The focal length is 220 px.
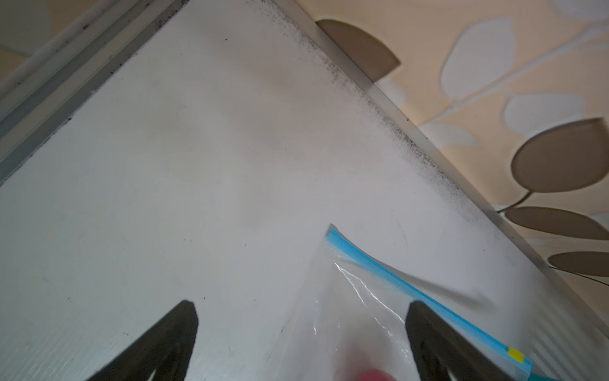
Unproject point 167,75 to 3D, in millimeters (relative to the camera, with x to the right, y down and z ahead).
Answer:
(-116, -91, 180)

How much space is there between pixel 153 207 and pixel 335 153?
0.171 m

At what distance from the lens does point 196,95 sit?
18.7cm

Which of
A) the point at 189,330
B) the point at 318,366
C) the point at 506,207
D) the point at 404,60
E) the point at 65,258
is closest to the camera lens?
the point at 189,330

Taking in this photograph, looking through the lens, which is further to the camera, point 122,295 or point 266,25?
point 266,25

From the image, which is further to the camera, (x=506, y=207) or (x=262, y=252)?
(x=506, y=207)

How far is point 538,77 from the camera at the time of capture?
0.609 ft

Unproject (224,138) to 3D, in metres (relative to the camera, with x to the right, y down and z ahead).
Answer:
(-0.072, -0.043, 0.191)

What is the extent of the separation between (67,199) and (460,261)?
0.402m

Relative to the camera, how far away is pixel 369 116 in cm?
25.1

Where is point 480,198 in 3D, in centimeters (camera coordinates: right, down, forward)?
(26.5, 1.1, 32.6)

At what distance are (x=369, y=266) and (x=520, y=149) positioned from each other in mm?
211

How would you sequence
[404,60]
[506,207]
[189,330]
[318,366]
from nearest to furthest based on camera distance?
[189,330], [318,366], [404,60], [506,207]

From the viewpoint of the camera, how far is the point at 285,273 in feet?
0.657

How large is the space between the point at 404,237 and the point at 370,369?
0.442 ft

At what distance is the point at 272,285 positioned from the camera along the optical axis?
0.640ft

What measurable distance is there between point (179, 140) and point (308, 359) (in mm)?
216

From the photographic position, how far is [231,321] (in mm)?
181

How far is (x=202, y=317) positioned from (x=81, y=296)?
0.083m

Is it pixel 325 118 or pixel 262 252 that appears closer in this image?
pixel 262 252

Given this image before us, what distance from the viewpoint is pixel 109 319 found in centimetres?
15.3

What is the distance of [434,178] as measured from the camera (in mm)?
278

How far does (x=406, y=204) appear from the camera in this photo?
10.19 inches
